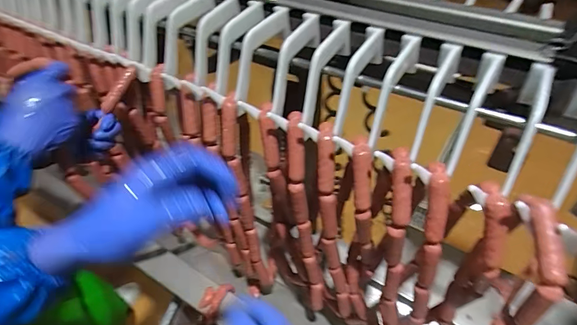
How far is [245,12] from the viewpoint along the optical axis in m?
0.55

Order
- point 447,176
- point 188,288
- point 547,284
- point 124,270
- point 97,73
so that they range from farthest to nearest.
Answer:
point 124,270
point 188,288
point 97,73
point 447,176
point 547,284

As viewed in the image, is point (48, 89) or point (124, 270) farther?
point (124, 270)

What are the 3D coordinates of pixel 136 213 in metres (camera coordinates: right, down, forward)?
(-0.120, 0.040, 0.281)

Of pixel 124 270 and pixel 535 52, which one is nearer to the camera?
pixel 535 52

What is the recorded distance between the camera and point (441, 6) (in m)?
0.53

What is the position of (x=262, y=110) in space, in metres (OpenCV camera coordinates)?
(-0.038, -0.074, 0.522)

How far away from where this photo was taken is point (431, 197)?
0.41 m

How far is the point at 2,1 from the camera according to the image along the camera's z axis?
77.4 cm

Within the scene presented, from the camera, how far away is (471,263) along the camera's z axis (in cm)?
43.2

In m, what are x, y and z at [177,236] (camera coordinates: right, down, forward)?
(-0.294, 0.195, 0.948)

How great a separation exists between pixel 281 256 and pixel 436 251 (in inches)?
17.96

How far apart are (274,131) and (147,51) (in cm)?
35.0

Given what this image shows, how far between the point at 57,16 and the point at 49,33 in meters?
0.09

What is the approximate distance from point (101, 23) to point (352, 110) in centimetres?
53.4

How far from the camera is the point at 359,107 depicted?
777mm

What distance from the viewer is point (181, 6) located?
0.59 metres

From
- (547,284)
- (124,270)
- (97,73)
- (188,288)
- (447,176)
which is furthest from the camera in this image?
(124,270)

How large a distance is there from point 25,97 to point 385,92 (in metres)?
0.48

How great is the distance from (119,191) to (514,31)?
1.667 ft

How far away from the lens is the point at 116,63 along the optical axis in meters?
0.63

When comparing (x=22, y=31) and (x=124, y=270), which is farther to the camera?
(x=124, y=270)

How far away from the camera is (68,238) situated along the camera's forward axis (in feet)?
0.95
